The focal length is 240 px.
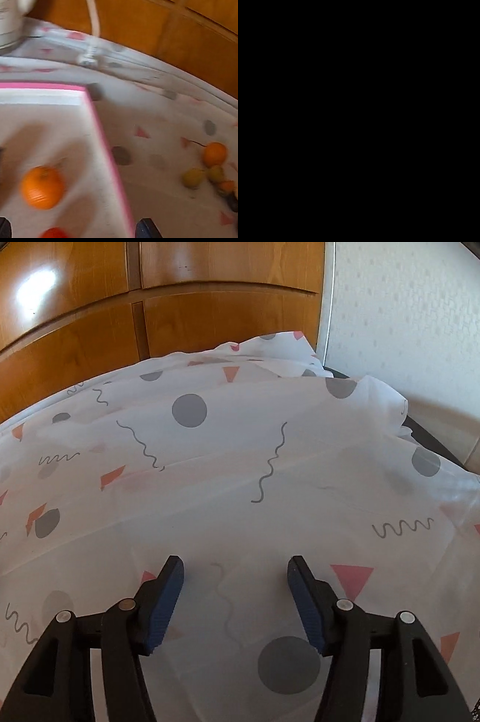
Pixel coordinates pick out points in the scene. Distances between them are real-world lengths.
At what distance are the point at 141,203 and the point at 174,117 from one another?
7.58 inches

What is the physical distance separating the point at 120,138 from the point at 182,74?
0.268 m

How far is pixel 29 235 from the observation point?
17.2cm

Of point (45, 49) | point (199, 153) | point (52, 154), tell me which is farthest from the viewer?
point (45, 49)

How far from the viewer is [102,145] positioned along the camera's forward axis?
0.808 feet

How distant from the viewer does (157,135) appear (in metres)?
0.346

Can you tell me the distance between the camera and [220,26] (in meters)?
0.453

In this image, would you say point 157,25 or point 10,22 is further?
point 157,25

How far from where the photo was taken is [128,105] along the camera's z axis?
37.0cm

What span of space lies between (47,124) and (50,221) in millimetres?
126

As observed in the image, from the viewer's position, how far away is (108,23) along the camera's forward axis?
476mm

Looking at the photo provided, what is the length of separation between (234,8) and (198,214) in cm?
40.7

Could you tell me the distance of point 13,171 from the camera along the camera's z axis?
8.44 inches

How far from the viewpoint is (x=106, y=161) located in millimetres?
234

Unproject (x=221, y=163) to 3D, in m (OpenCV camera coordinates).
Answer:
(0.154, 0.059, 0.328)

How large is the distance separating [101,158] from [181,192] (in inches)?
4.46

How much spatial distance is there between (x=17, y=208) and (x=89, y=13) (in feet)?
1.353

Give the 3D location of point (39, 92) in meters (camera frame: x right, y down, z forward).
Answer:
(-0.101, -0.037, 0.296)

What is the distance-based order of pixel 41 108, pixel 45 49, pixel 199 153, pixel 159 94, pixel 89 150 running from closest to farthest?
1. pixel 89 150
2. pixel 41 108
3. pixel 199 153
4. pixel 159 94
5. pixel 45 49

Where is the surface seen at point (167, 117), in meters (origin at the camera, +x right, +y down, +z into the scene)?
(0.080, -0.003, 0.391)

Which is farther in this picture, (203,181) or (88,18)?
(88,18)

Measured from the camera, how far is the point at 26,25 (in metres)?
0.455

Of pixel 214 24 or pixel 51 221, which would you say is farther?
pixel 214 24
